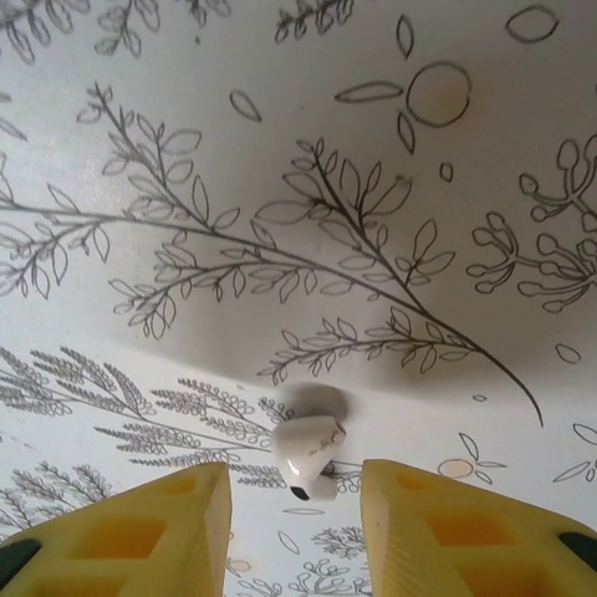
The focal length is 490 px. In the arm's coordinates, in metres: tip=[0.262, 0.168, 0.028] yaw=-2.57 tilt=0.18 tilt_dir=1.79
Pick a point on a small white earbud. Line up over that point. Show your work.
Small white earbud: at (306, 444)
Going straight down, the gripper lands at: (299, 418)
Error right in the picture ~ 0.001 m
Error up in the picture ~ -0.006 m
Picture right, in the arm's axes = (cos(yaw), sin(yaw)) = (cos(-2.57), sin(-2.57)) = (-0.841, -0.541)
Picture up, in the arm's axes = (-sin(yaw), cos(yaw)) = (0.541, -0.841)
Move = error right * picture right + error up * picture up = 0.001 * (-0.841, -0.541) + (-0.006) * (0.541, -0.841) = (-0.004, 0.005) m
Goal = tip + move = (0.262, 0.168) + (-0.004, 0.005) = (0.258, 0.173) m
Length of the move = sqrt((-0.004)**2 + 0.005**2) = 0.006 m
Already lined up (within 0.02 m)? 0.006 < 0.02, so yes
